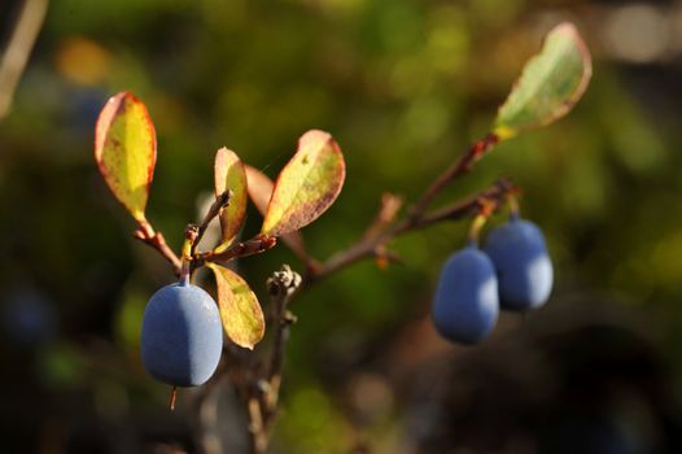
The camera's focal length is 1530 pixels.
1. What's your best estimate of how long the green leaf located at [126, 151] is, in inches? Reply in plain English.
The longest visible dimension of the green leaf located at [126, 151] is 0.6 in.
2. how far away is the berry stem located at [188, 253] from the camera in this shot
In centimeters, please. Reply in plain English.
The berry stem located at [188, 253] has a depth from the camera of 17.2 cm.
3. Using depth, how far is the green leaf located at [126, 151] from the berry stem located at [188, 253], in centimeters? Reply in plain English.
As the crow flies, the green leaf located at [126, 151] to the berry stem located at [188, 253] is 1.4 cm.
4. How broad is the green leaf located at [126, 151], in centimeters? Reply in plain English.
The real-world width of the green leaf located at [126, 151] is close to 0.7 cm.
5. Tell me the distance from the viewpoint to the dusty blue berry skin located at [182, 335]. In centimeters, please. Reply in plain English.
Relative to the camera, the dusty blue berry skin located at [182, 335] sits at a depth of 16.8 cm.
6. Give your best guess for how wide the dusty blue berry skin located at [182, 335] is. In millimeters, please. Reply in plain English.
In reality, the dusty blue berry skin located at [182, 335] is 9 mm wide.
